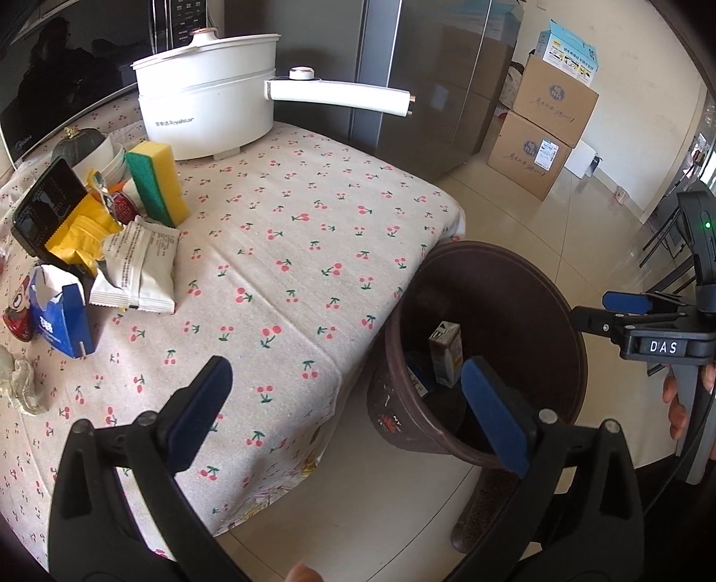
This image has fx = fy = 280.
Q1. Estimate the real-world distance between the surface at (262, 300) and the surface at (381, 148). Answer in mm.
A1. 415 millimeters.

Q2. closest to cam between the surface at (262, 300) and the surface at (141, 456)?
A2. The surface at (141, 456).

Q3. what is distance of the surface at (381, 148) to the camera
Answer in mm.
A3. 487 millimeters.

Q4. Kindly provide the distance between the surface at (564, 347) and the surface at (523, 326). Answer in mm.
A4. 82 millimeters.

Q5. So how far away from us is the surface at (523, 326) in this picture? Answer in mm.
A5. 339 millimeters.

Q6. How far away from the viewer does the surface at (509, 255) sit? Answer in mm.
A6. 308 millimeters.

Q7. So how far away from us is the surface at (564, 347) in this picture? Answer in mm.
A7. 263 millimeters.

